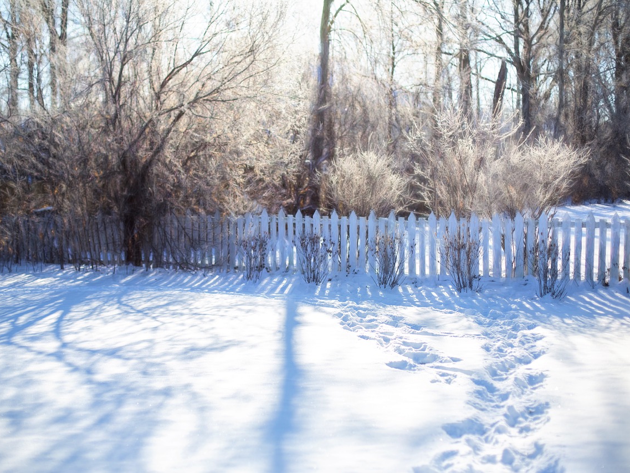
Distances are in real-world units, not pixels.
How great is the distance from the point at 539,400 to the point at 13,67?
11193 millimetres

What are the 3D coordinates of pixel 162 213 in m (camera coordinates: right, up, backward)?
(-2.75, 0.41, -8.76)

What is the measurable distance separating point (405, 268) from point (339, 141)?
407 inches

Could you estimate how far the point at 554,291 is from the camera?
661cm

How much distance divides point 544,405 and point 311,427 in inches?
63.8

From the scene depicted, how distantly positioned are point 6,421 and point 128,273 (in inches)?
230

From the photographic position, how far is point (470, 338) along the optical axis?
4.90 meters

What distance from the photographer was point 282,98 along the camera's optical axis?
980 centimetres

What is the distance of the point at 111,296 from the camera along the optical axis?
682cm

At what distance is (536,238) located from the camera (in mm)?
7140

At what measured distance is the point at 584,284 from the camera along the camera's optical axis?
7.02 metres

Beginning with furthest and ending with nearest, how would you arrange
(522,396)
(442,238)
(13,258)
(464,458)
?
(13,258) > (442,238) > (522,396) > (464,458)

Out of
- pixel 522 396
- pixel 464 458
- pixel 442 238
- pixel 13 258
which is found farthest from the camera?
pixel 13 258

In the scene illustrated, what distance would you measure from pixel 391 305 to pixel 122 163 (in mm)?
5386

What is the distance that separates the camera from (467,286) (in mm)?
7137

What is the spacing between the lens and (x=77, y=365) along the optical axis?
406 centimetres

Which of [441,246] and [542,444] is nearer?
[542,444]

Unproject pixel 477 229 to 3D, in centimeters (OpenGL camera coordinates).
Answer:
(247, 11, -747)

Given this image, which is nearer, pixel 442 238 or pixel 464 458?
pixel 464 458

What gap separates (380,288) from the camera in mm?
7348

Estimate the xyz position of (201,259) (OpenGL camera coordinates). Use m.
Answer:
(-2.08, -0.42, -8.91)

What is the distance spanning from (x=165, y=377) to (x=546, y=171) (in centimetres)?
867

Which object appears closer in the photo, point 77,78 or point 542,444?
point 542,444
